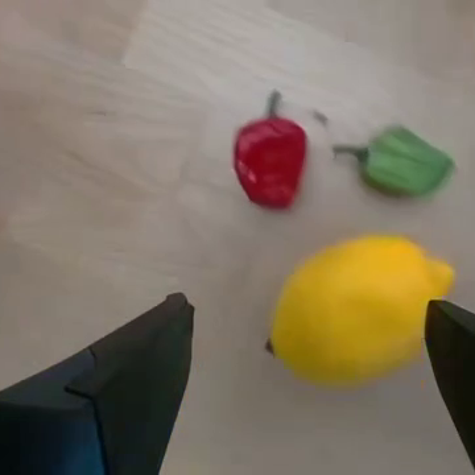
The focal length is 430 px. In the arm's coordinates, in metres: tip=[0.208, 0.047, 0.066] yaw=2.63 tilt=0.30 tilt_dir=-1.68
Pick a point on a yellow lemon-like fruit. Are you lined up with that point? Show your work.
Yellow lemon-like fruit: at (356, 308)
Spot straight below the gripper: (320, 286)
Offset right in the picture ≈ 0.013 m
Offset up in the picture ≈ -0.007 m
Picture right, in the arm's axes = (cos(yaw), sin(yaw)) = (cos(2.63), sin(2.63)) = (-0.872, 0.490)
Picture up, in the arm's axes = (-sin(yaw), cos(yaw)) = (-0.490, -0.872)
Move = offset right · picture right + offset up · picture up = 0.013 · (-0.872, 0.490) + (-0.007) · (-0.490, -0.872) = (-0.008, 0.012) m
Goal = tip + move = (0.208, 0.047) + (-0.008, 0.012) = (0.200, 0.059) m
Distance to move = √((-0.008)² + 0.012²) = 0.014 m
Lined up (within 0.02 m)? 0.014 < 0.02, so yes
